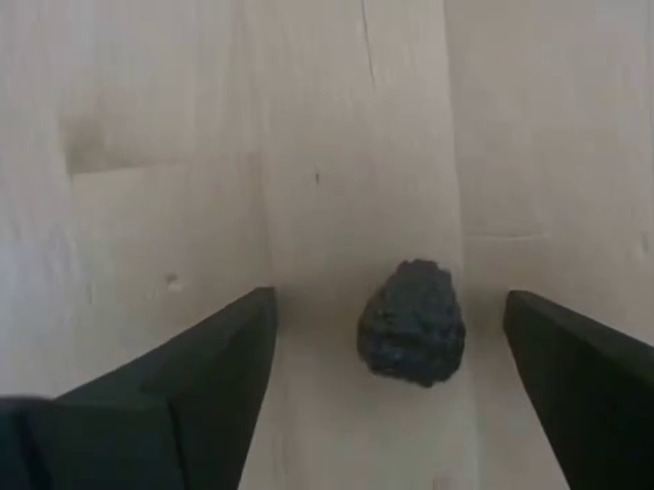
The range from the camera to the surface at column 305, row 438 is 0.11 m.
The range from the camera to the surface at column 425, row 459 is 0.11 m.
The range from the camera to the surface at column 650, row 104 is 0.09 m.
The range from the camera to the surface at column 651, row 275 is 0.10 m.
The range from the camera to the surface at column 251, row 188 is 0.10 m.
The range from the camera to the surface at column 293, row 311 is 0.11 m.
